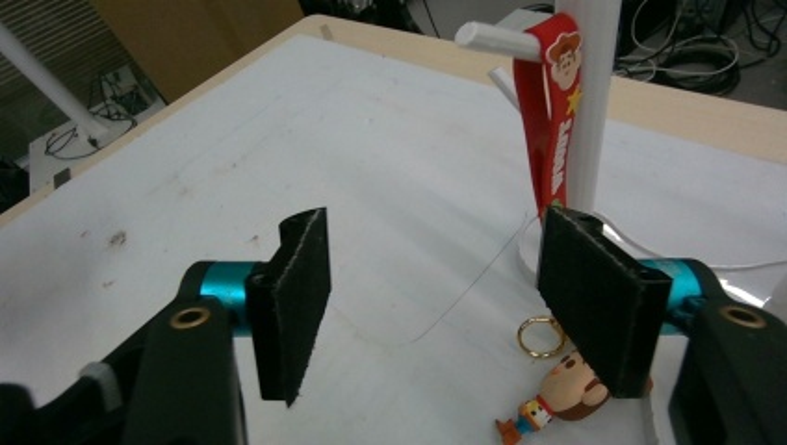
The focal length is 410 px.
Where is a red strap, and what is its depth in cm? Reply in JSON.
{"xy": [548, 117], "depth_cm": 14.3}
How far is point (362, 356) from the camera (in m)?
0.234
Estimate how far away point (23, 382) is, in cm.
29.6
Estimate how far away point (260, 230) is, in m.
0.330
